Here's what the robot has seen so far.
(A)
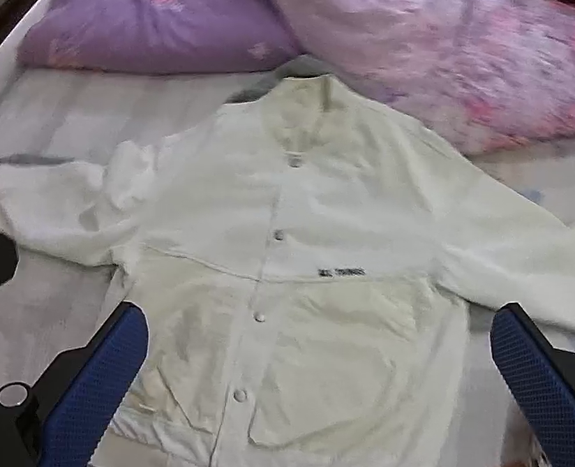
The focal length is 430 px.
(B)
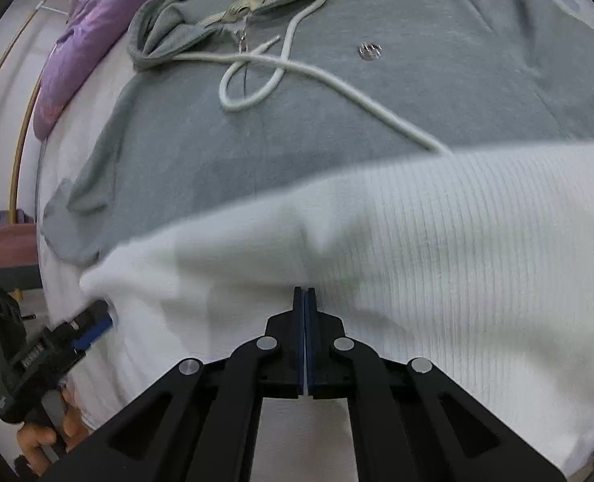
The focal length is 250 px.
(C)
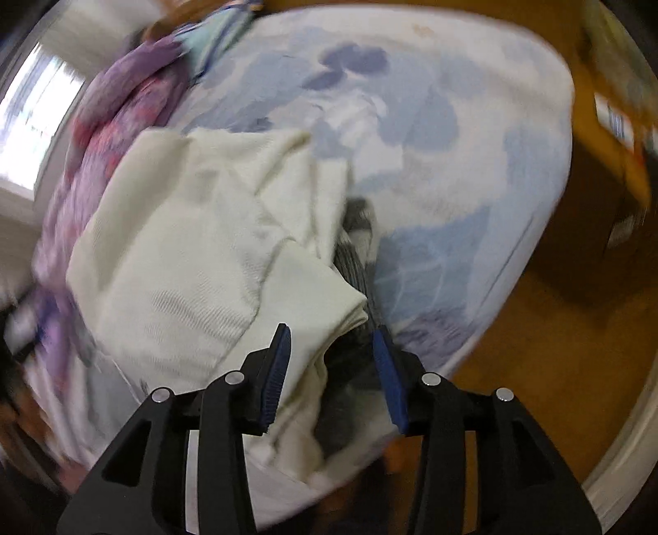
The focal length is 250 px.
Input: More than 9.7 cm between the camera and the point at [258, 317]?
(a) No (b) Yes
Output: (b)
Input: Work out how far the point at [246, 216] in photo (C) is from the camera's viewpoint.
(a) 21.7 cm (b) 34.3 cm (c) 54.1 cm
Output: (a)
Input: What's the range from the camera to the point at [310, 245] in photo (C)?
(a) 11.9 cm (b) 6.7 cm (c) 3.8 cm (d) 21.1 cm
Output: (d)
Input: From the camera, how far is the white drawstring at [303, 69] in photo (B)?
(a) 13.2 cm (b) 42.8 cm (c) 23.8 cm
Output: (a)
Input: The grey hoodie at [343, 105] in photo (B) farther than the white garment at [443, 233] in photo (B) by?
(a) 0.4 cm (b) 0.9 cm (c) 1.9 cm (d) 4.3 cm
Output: (d)
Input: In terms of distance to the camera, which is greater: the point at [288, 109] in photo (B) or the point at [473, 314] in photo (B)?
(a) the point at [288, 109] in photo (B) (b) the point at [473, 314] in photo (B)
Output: (a)
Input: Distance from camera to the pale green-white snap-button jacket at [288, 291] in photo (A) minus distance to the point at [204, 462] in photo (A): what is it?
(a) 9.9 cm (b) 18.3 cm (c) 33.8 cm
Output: (a)
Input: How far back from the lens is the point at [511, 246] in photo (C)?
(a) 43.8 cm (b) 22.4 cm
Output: (b)
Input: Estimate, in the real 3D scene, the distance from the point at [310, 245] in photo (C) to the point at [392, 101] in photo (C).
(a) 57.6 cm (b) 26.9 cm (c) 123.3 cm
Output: (b)
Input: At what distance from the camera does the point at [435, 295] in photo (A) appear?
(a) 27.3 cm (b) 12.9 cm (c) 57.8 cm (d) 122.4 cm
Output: (c)
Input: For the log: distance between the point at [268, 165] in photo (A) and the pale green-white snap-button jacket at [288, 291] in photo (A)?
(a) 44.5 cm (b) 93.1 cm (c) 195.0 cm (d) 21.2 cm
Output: (d)
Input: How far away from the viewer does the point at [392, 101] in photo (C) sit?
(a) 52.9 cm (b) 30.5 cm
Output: (b)
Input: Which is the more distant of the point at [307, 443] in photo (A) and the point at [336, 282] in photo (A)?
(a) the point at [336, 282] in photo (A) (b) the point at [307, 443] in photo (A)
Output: (a)
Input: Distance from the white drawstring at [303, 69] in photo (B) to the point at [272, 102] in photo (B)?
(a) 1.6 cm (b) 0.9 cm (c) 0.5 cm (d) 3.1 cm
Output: (d)
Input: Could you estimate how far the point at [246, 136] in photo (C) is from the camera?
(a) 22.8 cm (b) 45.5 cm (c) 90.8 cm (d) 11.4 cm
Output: (a)
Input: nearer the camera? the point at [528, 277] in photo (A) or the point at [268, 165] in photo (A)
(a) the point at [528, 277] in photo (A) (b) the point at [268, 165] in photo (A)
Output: (a)
